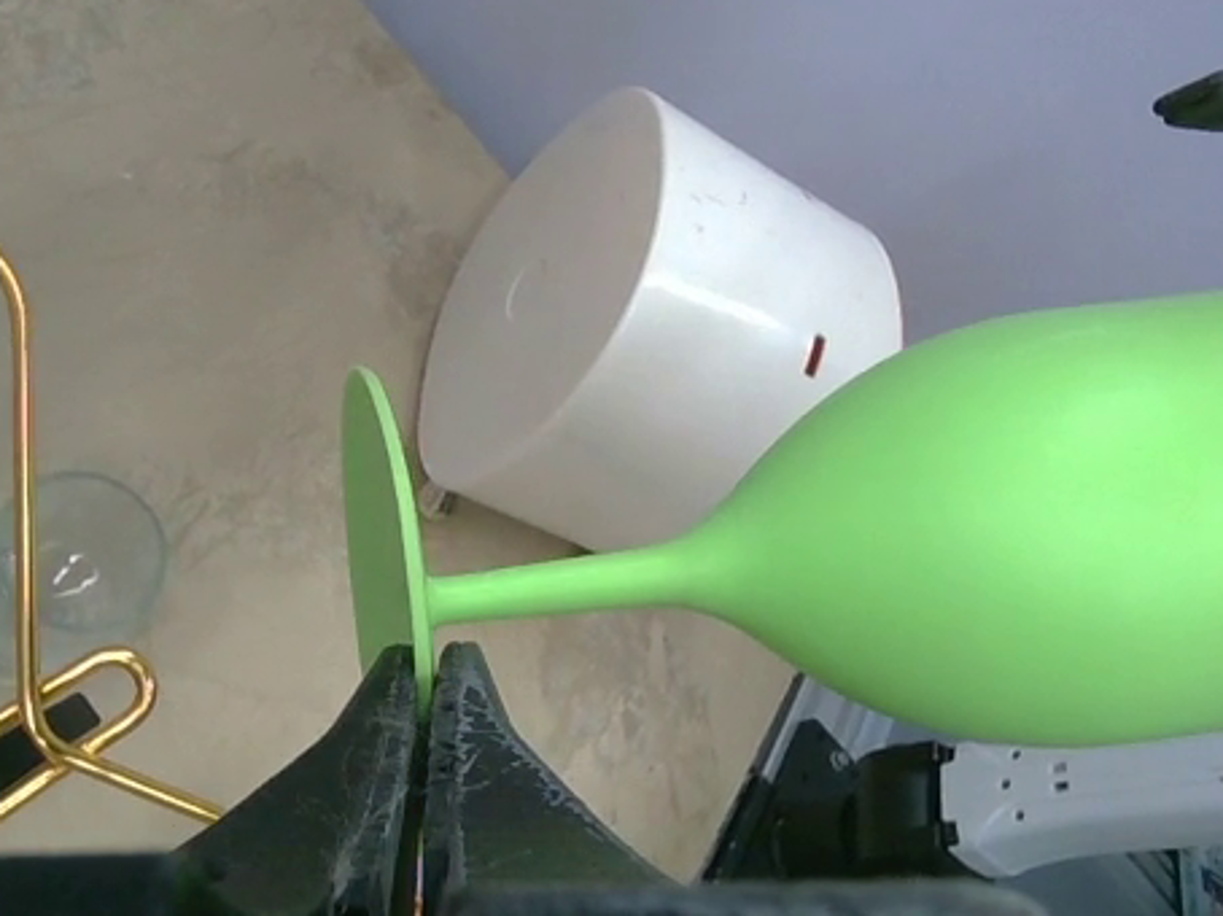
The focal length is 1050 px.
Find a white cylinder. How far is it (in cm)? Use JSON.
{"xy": [658, 303], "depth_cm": 48.2}
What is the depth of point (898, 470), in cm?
16.4
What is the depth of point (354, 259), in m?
0.700
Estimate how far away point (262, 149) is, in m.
0.691
